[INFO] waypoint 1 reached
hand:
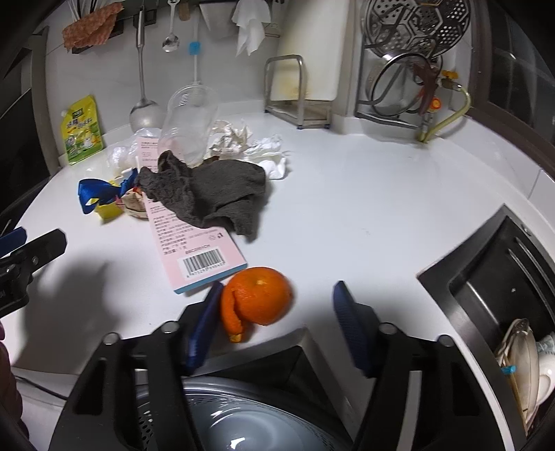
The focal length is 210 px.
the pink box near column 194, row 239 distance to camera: 15 cm
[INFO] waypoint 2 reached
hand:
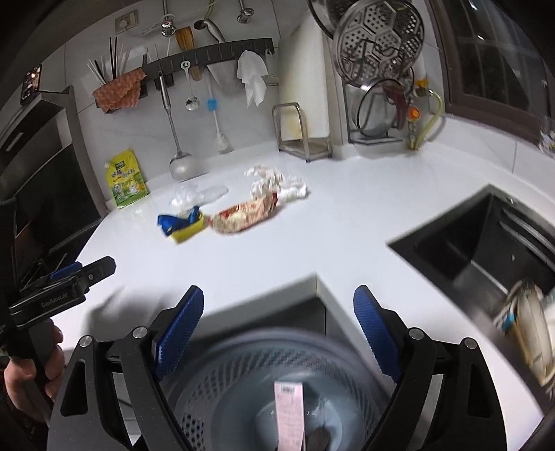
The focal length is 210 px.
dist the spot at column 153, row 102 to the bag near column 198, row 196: 42 cm
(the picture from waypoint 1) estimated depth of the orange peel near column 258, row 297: 10 cm
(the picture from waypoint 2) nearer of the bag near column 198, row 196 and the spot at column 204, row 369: the spot at column 204, row 369
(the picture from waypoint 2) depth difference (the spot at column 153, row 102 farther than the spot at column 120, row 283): 24 cm
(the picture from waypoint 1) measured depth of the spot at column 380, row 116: 38 cm
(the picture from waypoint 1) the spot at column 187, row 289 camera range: 12 cm
